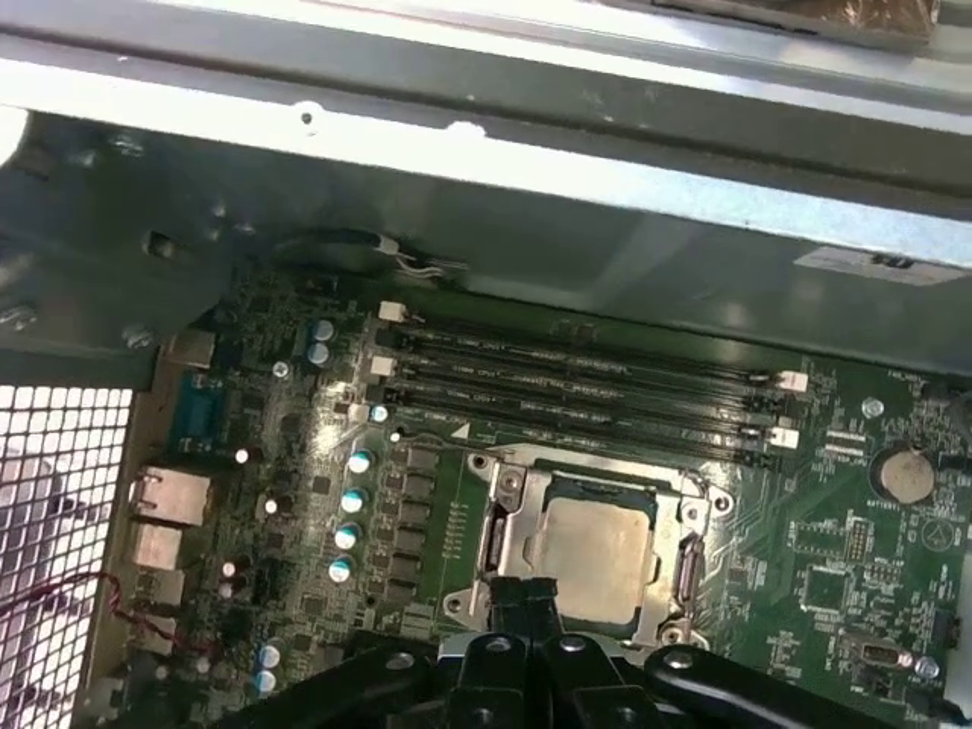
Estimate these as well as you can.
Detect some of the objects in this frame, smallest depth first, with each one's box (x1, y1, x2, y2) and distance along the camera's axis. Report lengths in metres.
red wire: [0, 571, 210, 653], 0.169 m
black memory slot: [398, 333, 750, 412], 0.232 m
green motherboard: [167, 269, 972, 726], 0.232 m

